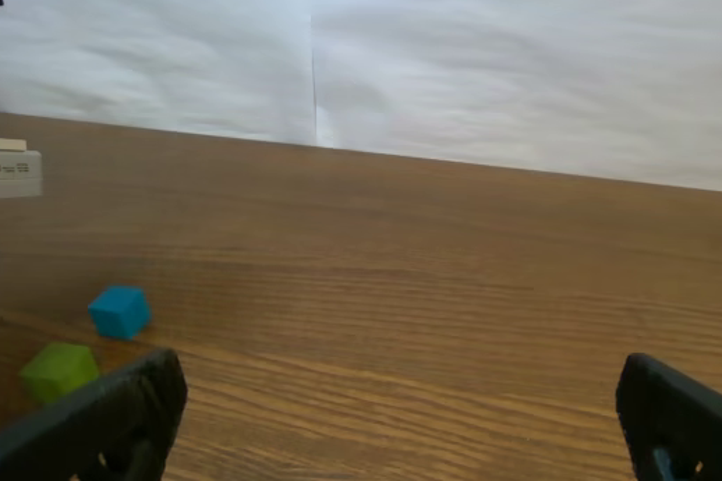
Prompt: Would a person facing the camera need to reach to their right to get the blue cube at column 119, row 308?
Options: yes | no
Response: yes

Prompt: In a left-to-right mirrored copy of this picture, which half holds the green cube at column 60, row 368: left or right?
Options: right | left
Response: right

